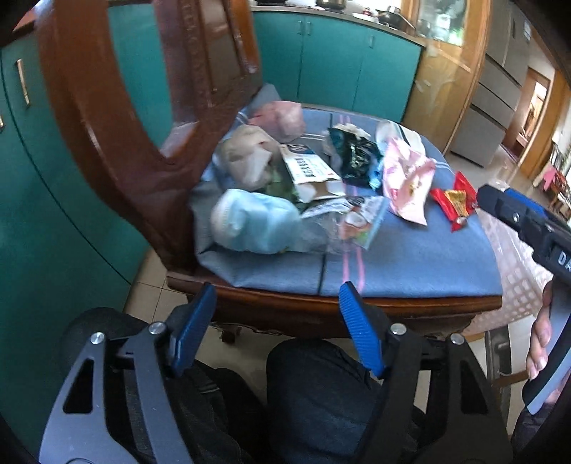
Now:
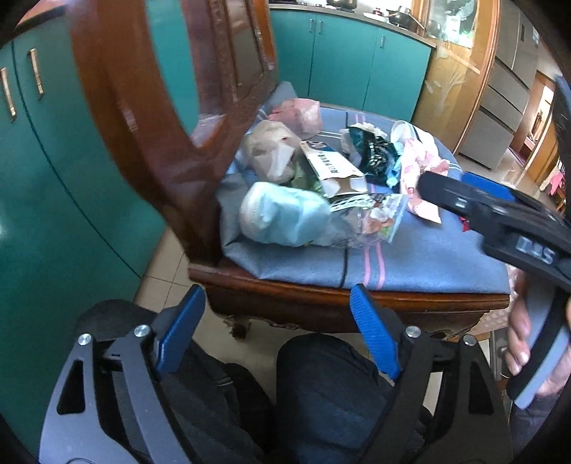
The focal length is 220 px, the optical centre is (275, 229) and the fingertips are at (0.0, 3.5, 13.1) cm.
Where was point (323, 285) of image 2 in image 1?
[299, 292]
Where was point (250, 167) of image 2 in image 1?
[228, 173]
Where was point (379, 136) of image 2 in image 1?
[362, 136]
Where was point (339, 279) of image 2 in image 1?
[316, 286]
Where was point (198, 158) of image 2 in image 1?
[168, 167]
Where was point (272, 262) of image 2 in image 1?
[247, 270]
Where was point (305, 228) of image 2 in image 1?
[275, 235]
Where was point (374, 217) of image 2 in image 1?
[351, 222]
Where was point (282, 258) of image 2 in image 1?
[257, 266]
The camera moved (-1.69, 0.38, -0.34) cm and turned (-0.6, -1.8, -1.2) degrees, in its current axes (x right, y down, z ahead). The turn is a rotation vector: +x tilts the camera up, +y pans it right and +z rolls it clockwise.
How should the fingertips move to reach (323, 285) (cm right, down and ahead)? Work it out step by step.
In image 1: (299, 292)
Lens distortion: too large to triangulate
Depth by eye: about 19.0 cm
Right of the camera: about 4.3 cm
Down from the camera: about 5.0 cm
Offset = (right, down, depth) - fingertips = (4.3, 5.0, 19.0) - (0.0, 3.5, 13.1) = (4.3, 1.5, 5.9) cm
Is that point where the fingertips would close? no
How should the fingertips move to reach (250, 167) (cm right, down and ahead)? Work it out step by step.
In image 1: (228, 173)
Lens distortion: small
Corrected for the turn = (228, 173) rotated by (0.6, 1.8, 1.2) degrees = (236, 170)
Parallax in x = 236 - 250 = -14 px
Pixels from centre = 236 - 275 = -39 px
Depth = (focal length * move right - pixels from centre * move ahead) / parallax = (220 * (-1.69) - (-39) * (-0.34)) / (-14) = (-371.8 - 13.26) / (-14) = -385.06 / (-14) = 27.5 cm
Right of the camera: about -3.3 cm
Down from the camera: about -8.0 cm
Offset = (right, down, depth) - fingertips = (-3.3, -8.0, 27.5) - (0.0, 3.5, 13.1) = (-3.3, -11.5, 14.4) cm
Is that point where the fingertips would close? no
